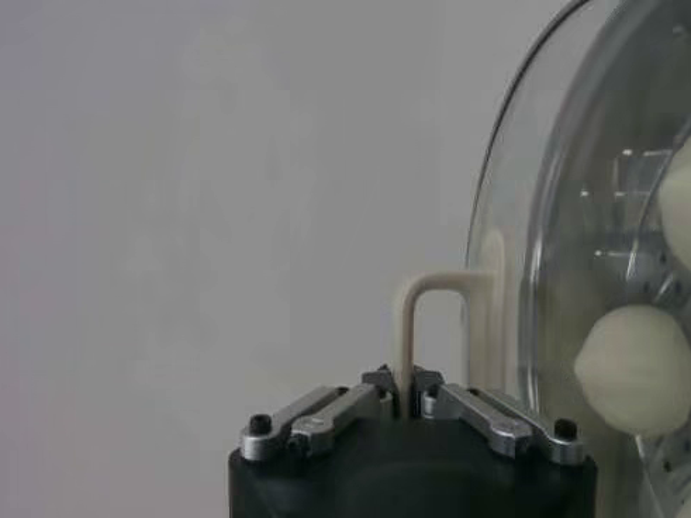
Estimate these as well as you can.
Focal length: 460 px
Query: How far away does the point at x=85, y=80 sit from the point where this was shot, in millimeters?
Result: 489 millimeters
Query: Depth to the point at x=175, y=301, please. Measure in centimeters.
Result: 50.7 centimeters
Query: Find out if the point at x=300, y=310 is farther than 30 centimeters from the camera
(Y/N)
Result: Y
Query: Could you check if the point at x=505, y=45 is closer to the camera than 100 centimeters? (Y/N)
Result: Y
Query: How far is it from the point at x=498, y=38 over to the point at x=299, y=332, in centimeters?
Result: 37.0 centimeters
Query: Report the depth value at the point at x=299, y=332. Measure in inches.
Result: 19.7 inches
